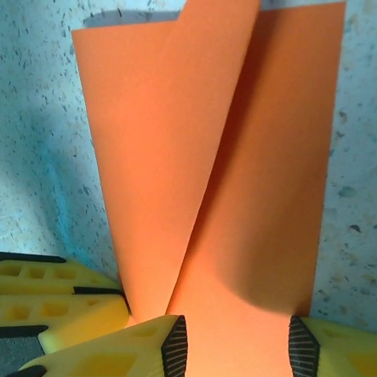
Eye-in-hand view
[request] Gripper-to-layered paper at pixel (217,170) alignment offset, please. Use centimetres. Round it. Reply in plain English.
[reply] Needs 1 cm left and 4 cm up to point at the layered paper at pixel (217,170).
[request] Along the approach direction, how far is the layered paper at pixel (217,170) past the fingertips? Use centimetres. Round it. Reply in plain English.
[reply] The layered paper at pixel (217,170): 2 cm.
